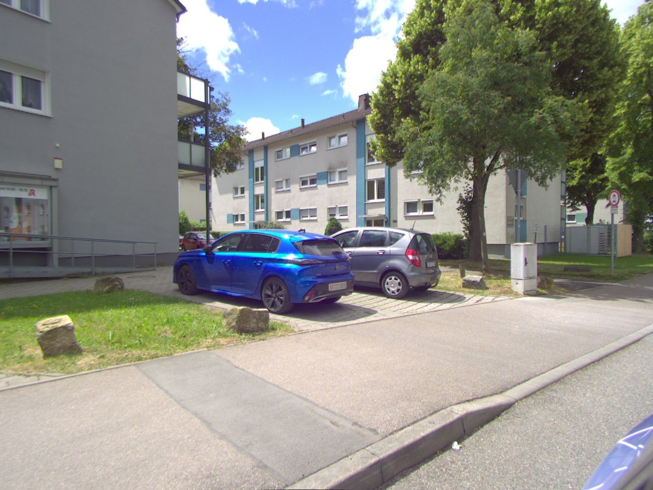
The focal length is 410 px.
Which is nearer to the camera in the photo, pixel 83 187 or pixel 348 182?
pixel 83 187

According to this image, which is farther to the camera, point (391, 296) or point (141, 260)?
point (141, 260)

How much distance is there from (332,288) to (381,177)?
21.8 m

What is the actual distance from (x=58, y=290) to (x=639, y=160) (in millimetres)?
32508

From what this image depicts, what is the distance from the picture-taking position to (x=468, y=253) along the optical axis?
19270 mm

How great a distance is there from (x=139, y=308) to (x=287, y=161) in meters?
29.5

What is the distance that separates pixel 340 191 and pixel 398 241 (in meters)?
21.7

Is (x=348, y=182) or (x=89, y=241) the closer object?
(x=89, y=241)

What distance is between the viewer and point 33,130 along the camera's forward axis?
11.5m

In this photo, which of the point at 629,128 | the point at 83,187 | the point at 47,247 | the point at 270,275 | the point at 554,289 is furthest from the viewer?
the point at 629,128

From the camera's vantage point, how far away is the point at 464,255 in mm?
21365

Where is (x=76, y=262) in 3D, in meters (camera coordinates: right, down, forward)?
(-8.02, 0.54, 12.59)

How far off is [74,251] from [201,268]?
6478 mm

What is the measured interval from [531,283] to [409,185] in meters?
16.9

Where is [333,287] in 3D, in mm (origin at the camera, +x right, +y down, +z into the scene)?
(115, 686, 6870)

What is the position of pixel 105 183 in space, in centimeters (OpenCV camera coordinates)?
(-748, -201, 1329)

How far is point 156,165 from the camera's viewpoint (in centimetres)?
1487

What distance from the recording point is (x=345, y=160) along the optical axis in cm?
3037

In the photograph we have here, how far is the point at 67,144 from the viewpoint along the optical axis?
485 inches

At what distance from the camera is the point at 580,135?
14.5m

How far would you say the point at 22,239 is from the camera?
11.2 m

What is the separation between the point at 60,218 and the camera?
12.2 m

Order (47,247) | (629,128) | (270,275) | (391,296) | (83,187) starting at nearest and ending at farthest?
(270,275) < (391,296) < (47,247) < (83,187) < (629,128)
